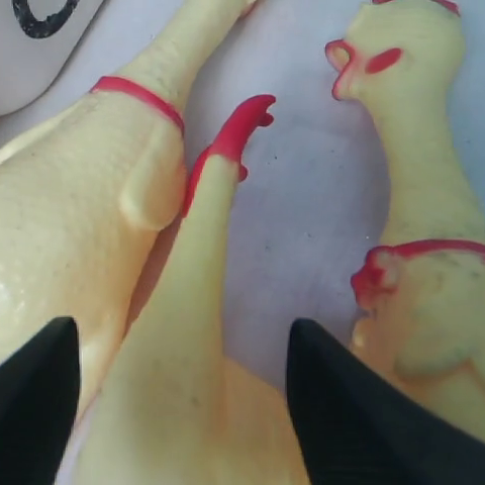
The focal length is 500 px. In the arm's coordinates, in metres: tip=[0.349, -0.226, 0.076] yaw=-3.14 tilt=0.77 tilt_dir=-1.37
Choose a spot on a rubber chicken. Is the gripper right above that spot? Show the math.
Rubber chicken: pixel (50, 237)
Where the gripper would land: (197, 360)
Offset right in the picture ≈ -0.052 m
Offset up in the picture ≈ 0.043 m
Picture right, in the arm's axes = (cos(yaw), sin(yaw)) = (cos(-3.14), sin(-3.14)) = (-1.000, -0.002)
Picture up, in the arm's axes = (-sin(yaw), cos(yaw)) = (0.002, -1.000)
Move = offset right × picture right + offset up × picture up = -0.052 × (-1.000, -0.002) + 0.043 × (0.002, -1.000) = (0.052, -0.043) m
New position = tip + move = (0.349, -0.226) + (0.052, -0.043) = (0.401, -0.269) m
Length of the move = √(0.052² + (-0.043)²) = 0.067 m
Lined up (within 0.02 m)? 0.067 ≥ 0.02, so no
